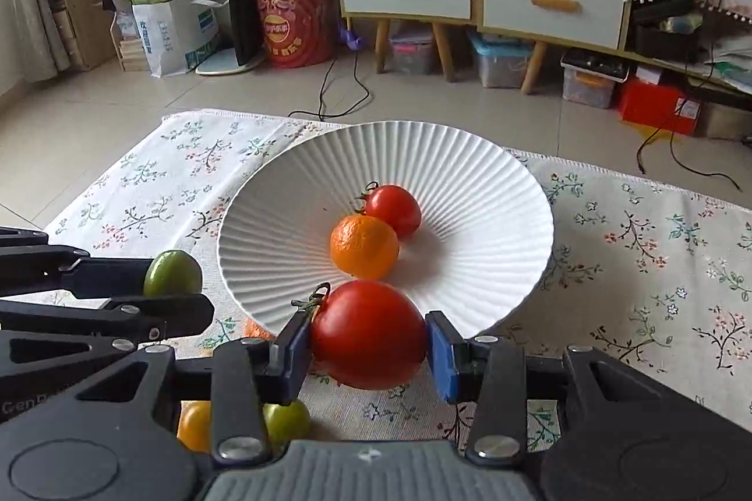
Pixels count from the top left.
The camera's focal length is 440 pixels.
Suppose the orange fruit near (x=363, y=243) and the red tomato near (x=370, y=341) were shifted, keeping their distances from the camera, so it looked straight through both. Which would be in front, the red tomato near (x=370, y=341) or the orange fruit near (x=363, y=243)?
the red tomato

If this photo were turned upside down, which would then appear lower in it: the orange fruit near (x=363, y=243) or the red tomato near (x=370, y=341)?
the orange fruit

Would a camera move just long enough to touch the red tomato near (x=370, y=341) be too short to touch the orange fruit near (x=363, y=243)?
yes

